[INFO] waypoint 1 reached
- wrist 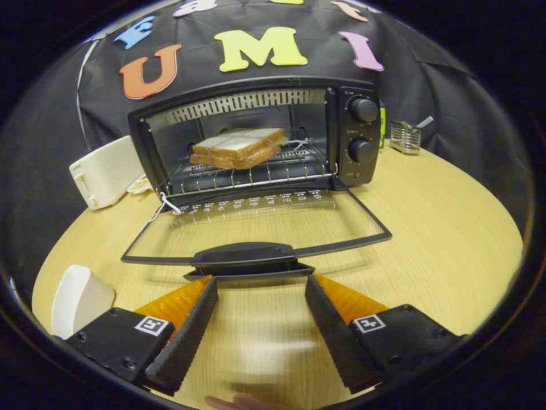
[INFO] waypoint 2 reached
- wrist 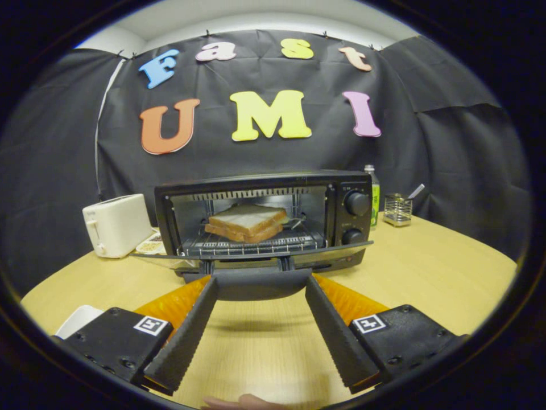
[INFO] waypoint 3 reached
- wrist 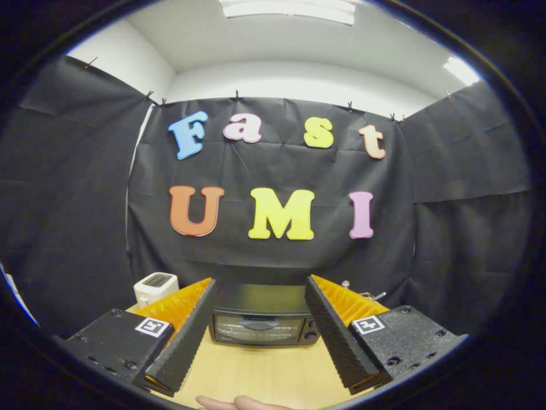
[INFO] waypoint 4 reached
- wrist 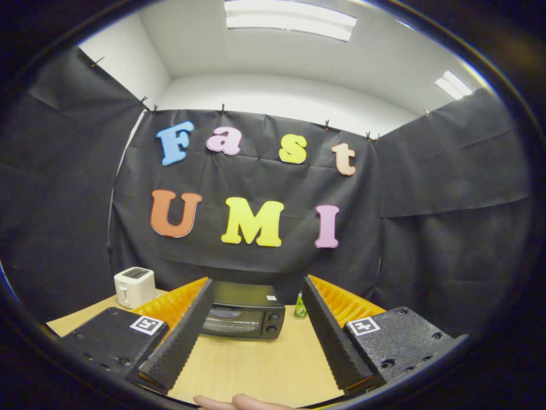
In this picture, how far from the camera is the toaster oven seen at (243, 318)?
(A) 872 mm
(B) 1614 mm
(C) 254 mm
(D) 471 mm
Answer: D
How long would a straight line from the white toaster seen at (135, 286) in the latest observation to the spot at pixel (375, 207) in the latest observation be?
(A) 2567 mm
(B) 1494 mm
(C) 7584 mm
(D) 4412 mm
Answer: B
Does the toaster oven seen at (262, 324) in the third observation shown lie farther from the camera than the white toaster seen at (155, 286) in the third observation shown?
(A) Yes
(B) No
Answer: B
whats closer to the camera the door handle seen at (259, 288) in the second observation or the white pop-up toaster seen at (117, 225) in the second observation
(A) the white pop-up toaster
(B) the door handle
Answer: B
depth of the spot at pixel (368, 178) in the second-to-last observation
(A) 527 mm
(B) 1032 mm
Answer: B
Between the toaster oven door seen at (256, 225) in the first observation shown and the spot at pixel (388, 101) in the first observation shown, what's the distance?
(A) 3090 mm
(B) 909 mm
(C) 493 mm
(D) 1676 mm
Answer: B
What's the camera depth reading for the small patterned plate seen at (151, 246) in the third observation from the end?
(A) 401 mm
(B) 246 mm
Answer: A
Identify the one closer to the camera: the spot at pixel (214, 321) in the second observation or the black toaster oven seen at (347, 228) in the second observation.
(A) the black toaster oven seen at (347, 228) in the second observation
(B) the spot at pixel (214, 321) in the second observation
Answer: B
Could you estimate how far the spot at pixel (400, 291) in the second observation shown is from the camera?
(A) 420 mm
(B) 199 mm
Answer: B
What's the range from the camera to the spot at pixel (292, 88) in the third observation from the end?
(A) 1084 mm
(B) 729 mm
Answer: B
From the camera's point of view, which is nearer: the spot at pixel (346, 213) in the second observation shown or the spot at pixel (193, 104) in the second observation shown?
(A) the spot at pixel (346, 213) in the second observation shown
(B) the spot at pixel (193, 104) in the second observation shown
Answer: A
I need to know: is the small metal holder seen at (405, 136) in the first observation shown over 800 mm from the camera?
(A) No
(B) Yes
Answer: A
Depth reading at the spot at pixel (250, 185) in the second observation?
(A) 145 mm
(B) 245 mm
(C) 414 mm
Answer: B
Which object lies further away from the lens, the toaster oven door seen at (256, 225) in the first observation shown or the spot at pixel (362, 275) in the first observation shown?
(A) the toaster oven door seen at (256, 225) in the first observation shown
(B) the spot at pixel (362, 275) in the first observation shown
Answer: A
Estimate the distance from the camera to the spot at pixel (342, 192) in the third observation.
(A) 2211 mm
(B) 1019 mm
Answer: B
